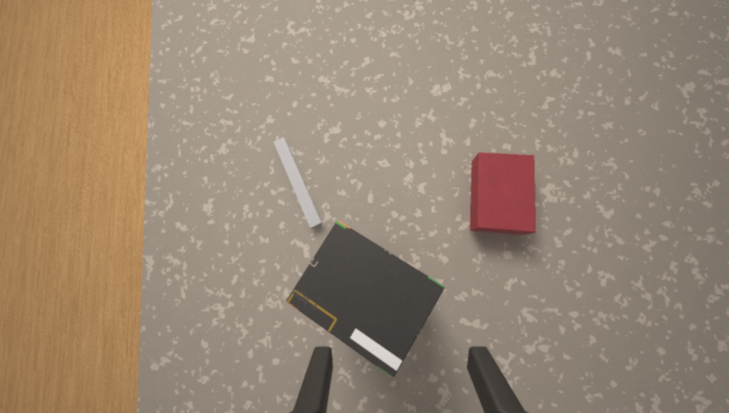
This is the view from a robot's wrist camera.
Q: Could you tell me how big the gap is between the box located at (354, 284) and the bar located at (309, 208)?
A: 5.2 centimeters
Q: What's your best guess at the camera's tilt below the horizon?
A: 78°
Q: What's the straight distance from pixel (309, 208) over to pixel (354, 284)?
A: 19.0 centimeters
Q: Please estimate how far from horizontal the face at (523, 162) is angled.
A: 0°
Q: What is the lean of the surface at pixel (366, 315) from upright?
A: 90°
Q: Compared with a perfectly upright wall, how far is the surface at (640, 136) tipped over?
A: 90°
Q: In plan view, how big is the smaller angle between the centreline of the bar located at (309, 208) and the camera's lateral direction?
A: 65°
